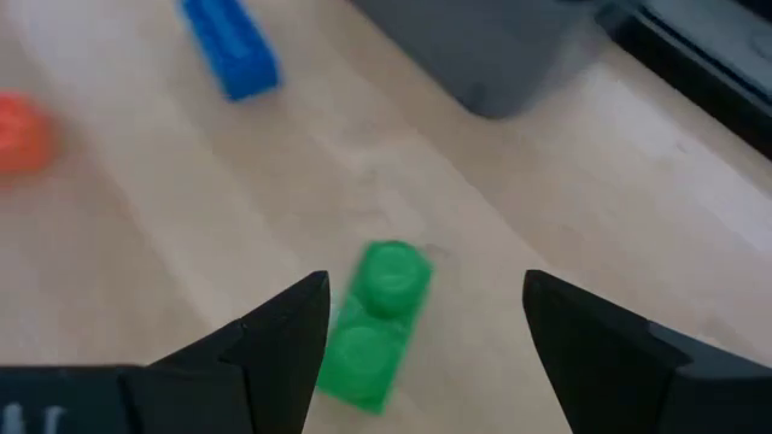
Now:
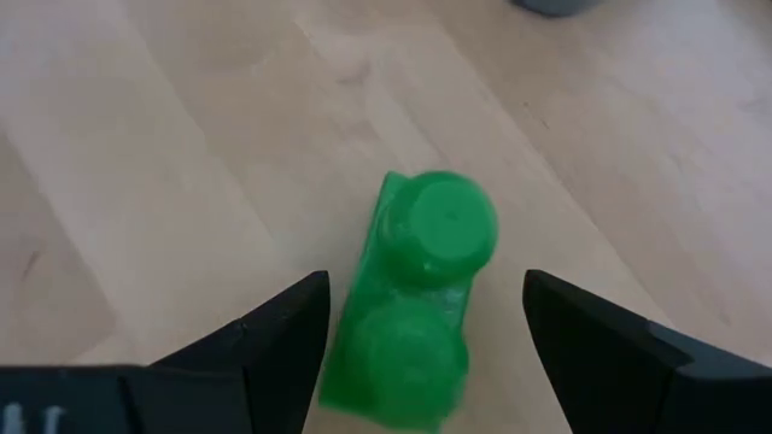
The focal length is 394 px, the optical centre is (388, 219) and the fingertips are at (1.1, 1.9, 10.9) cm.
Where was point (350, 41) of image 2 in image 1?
[361, 155]
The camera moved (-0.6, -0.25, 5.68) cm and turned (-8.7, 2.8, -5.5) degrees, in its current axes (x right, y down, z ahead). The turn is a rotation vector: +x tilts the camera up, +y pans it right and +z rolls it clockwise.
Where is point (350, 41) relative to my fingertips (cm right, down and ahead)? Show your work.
Match in image 1: (361, 155)
Lens distortion: small
Without the rotation = (361, 155) rotated by (8.7, -2.8, 5.5) degrees = (350, 88)
Parallax in y = 88 - 41 = 47 px
Pixels from centre = 88 - 219 = -131 px
Depth = (focal length * move down - pixels from centre * move ahead) / parallax = (394 * (-0.25) - (-131) * 5.68) / 47 = (-98.5 - (-744.08)) / 47 = 645.58 / 47 = 13.7 cm
Right of the camera = (x - centre x) * depth / focal length = (350 - 388) * 13.7 / 394 = -1.3 cm
Down from the camera = (y - centre y) * depth / focal length = (41 - 219) * 13.7 / 394 = -6.2 cm
From the fingertips = (right, down, depth) - fingertips = (-1.3, -6.2, 13.7) - (1.1, 1.9, 10.9) = (-2.4, -8.1, 2.8) cm
Between the fingers? no
